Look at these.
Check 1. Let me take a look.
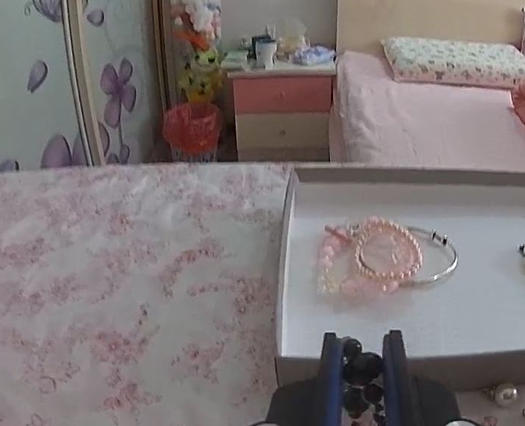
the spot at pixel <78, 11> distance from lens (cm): 131
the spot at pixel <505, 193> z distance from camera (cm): 36
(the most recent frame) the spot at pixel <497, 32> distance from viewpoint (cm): 189
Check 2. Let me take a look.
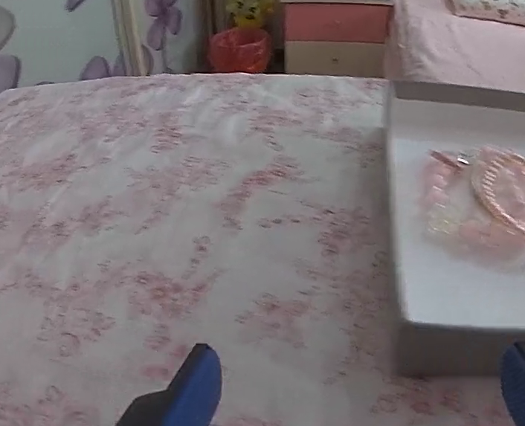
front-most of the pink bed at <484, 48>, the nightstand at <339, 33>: pink bed
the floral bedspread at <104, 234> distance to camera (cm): 25
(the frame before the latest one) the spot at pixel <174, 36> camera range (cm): 197
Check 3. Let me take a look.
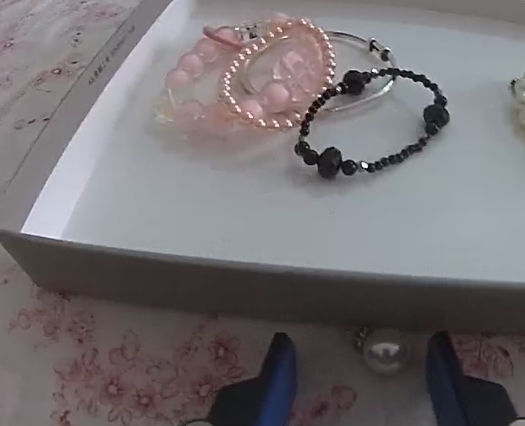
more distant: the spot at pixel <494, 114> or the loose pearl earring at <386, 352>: spot at pixel <494, 114>
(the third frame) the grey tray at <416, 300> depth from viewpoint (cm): 10
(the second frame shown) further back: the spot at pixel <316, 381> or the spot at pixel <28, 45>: spot at pixel <28, 45>
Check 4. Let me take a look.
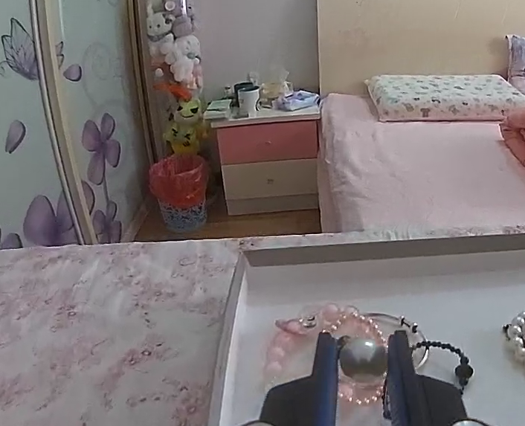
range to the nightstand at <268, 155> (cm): 195
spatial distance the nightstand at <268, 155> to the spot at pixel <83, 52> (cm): 89
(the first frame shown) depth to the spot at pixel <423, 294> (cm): 28
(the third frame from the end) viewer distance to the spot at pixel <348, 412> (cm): 16
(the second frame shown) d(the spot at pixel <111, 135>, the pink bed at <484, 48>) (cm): 126
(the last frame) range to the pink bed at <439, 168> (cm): 128
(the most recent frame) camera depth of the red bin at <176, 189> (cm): 192
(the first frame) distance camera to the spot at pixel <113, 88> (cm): 170
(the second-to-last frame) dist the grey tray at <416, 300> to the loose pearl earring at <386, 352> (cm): 2
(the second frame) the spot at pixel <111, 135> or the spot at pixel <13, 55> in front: spot at pixel <111, 135>
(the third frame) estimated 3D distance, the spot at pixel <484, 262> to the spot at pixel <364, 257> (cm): 4
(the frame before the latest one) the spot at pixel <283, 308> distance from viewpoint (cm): 12
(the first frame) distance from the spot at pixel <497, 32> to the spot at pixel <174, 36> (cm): 153
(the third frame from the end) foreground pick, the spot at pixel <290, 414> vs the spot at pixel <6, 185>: spot at pixel <290, 414>
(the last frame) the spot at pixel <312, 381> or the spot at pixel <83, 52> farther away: spot at pixel <83, 52>
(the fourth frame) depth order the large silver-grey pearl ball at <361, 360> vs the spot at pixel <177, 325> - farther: spot at pixel <177, 325>
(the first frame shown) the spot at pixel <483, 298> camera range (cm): 27
